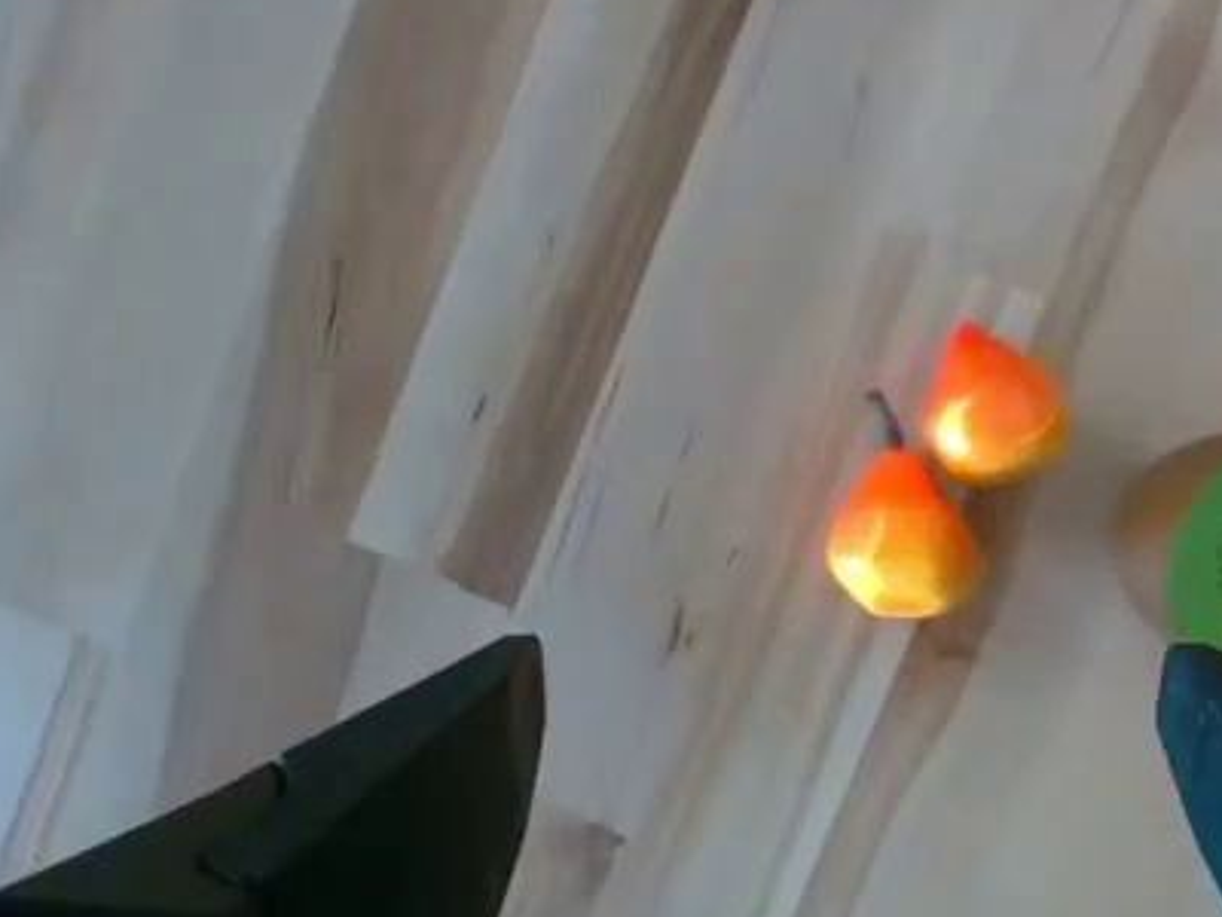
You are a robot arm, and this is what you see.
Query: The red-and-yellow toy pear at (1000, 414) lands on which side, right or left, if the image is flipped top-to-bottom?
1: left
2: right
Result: 2
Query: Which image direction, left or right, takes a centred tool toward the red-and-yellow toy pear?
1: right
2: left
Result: 1
